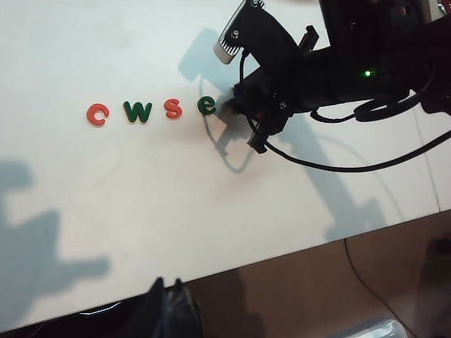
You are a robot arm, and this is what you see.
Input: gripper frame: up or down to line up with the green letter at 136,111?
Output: down
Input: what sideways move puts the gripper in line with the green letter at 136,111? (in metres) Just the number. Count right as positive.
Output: -0.071
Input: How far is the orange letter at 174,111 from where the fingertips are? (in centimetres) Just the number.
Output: 35.6
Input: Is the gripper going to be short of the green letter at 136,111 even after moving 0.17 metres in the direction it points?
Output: Yes.
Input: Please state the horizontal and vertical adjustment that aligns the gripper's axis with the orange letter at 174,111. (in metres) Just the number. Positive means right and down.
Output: -0.029, 0.097
